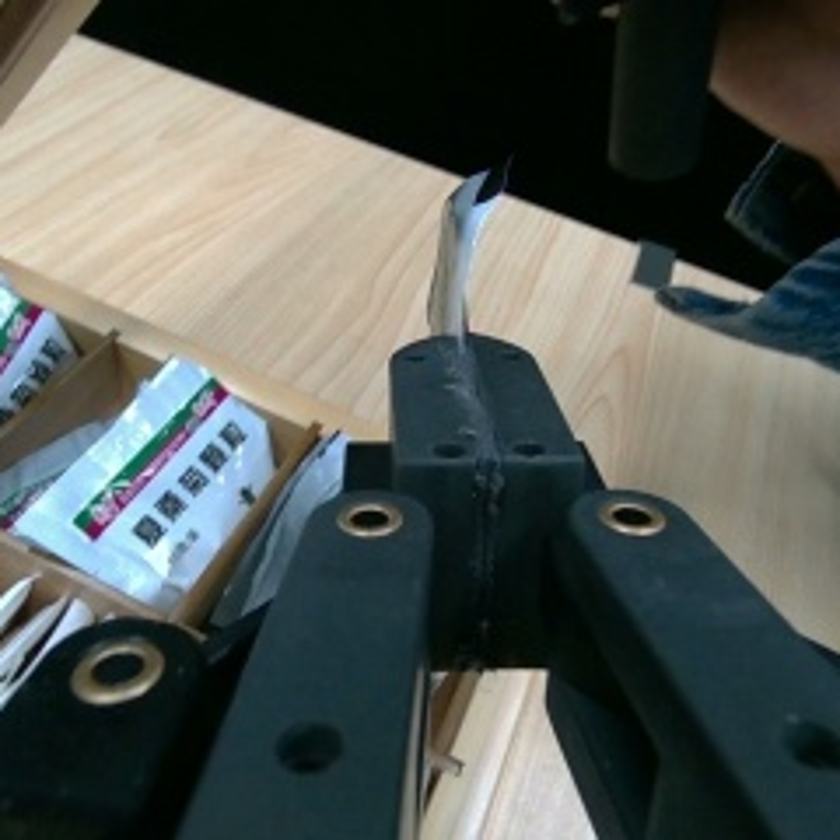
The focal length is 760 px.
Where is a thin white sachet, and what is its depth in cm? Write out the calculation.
Pixel: (138, 516)
Endpoints: (89, 571), (234, 401)
Span in pixels = √((234 - 89)² + (571 - 401)²) = 223 px
Actual span ≈ 6.2 cm
Depth = focal length · actual span / span in pixels = 760 · 6.2 / 223 = 21.1 cm
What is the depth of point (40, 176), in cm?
40.1
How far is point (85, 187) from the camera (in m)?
0.402
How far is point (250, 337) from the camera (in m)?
0.347
